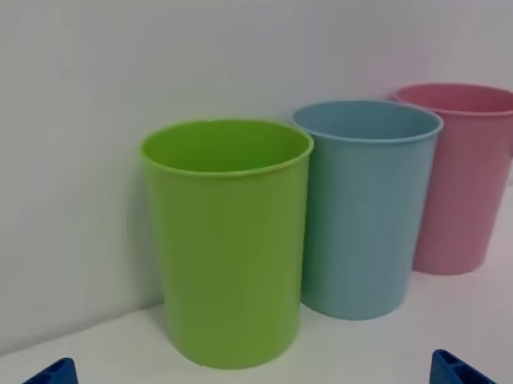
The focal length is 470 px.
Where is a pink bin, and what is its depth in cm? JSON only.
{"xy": [463, 180], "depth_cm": 57.0}
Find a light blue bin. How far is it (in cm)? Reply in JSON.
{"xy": [365, 211], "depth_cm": 49.1}
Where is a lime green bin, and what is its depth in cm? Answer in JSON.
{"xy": [227, 246], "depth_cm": 41.8}
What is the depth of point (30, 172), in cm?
45.6
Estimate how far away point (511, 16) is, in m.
0.69
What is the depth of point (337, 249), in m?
0.52
